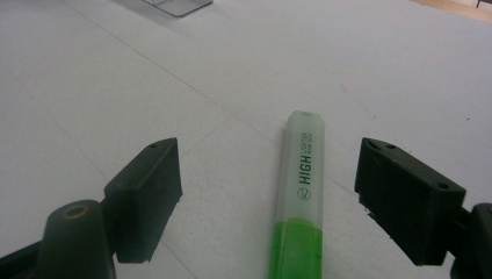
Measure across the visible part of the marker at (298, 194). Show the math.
True size ≈ 2.5 cm
Endpoints: (276, 194), (322, 195)
Size in pixels = √((322 - 276)² + (195 - 194)²) = 46 px
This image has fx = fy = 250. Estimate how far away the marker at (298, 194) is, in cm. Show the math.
Depth = focal length × true size / size in pixels = 250 × 2.5 / 46 = 13.6 cm
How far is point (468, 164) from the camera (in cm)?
17.5
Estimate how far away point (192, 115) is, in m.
0.19
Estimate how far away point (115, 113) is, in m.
0.19
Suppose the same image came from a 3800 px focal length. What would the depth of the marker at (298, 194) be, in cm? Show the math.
Depth = focal length × true size / size in pixels = 3800 × 2.5 / 46 = 206.5 cm
